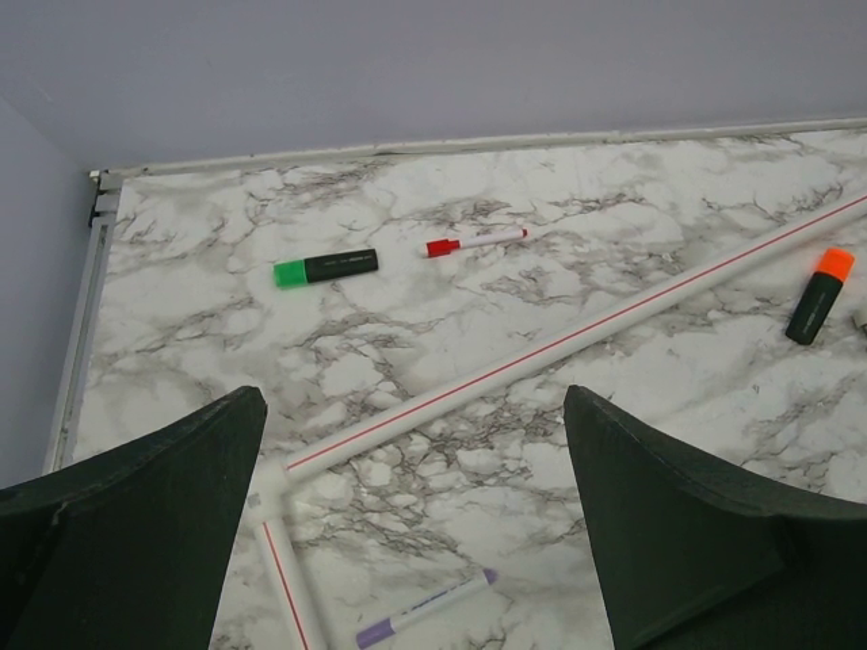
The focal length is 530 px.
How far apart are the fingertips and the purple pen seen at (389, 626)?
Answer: The fingertips are 36.0 cm from the purple pen seen at (389, 626).
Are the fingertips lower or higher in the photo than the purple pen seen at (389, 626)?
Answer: The fingertips are higher in the photo.
